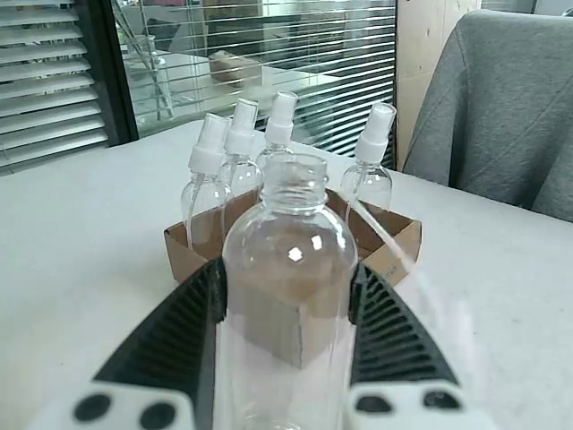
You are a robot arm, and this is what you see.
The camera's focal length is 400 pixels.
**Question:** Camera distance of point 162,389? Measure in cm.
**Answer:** 7.9 cm.

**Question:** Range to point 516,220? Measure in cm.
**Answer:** 42.6 cm.

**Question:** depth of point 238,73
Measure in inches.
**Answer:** 34.0 in.

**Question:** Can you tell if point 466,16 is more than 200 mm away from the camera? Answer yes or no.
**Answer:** Yes.

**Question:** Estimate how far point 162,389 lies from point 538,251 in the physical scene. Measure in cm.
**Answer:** 39.2 cm.

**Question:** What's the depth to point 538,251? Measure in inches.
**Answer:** 14.9 in.

